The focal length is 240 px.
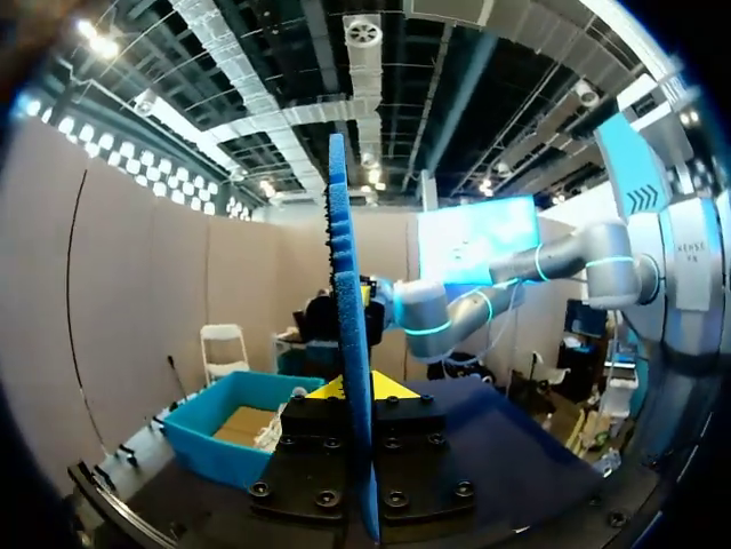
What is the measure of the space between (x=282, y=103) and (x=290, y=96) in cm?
35.5

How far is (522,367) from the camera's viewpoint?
1.773m

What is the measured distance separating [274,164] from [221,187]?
2209 millimetres

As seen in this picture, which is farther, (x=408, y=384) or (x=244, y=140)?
(x=244, y=140)

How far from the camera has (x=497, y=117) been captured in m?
4.141

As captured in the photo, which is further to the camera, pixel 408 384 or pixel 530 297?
pixel 530 297

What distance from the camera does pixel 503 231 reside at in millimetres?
1581

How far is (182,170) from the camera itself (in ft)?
16.906

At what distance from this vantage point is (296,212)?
8.145m

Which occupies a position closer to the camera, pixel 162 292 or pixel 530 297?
pixel 162 292

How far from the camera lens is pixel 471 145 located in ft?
18.033

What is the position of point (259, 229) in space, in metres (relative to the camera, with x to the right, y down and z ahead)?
(-1.159, -0.577, 2.509)

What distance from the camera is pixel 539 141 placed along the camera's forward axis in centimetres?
405.7

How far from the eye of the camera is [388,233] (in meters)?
2.383

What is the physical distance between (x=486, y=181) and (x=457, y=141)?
200.1cm

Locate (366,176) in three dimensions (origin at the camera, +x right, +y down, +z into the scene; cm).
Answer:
(10.0, -334.2, 729.9)

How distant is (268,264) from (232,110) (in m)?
4.704

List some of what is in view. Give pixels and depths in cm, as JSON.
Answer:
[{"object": "insole", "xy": [348, 342], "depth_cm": 7.0}]
